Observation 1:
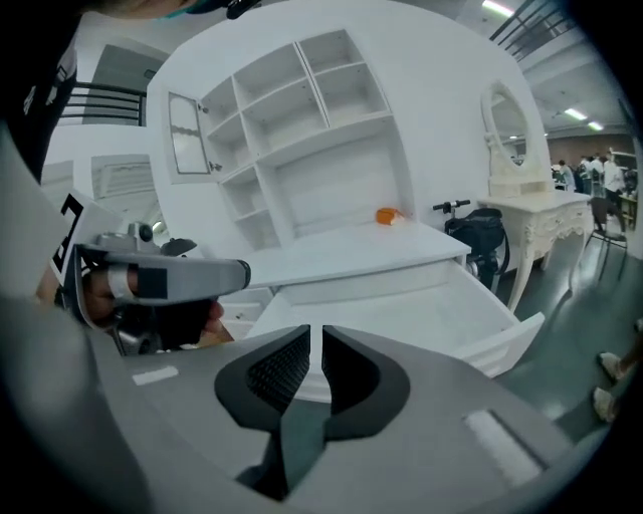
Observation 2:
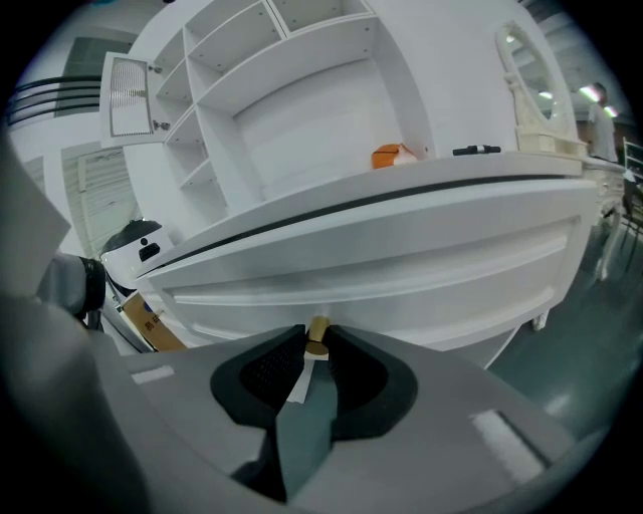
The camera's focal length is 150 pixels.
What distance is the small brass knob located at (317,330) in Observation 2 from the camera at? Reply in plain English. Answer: That's 10.2 cm.
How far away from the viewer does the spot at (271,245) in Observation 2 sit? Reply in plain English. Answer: 10.5 cm or so.
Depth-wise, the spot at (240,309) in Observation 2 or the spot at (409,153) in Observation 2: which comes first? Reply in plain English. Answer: The spot at (240,309) in Observation 2 is nearer the lens.
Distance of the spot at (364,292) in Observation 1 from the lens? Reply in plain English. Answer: I'd say 44.7 cm.
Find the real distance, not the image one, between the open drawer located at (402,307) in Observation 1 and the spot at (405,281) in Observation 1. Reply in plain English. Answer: 8.0 cm or so.
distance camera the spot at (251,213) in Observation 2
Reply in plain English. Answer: Roughly 11.4 cm from the viewpoint.
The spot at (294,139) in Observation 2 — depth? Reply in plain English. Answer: Around 55.7 cm.
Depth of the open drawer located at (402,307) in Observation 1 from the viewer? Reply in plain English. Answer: The camera is 37.3 cm from the open drawer located at (402,307) in Observation 1.
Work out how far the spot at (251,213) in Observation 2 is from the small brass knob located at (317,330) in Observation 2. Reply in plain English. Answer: Somewhere around 10.3 cm.
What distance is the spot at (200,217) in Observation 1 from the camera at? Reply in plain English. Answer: The depth is 112.7 cm.
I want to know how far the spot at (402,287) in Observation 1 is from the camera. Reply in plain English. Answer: Somewhere near 41.9 cm.
